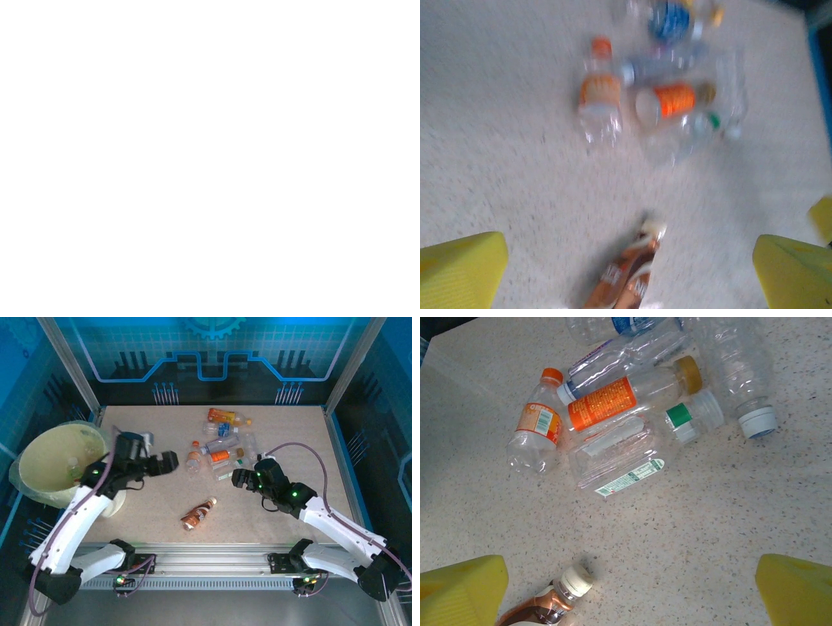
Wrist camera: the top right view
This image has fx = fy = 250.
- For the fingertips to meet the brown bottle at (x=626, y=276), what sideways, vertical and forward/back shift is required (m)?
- left 0.003 m; down 0.194 m; forward 0.133 m
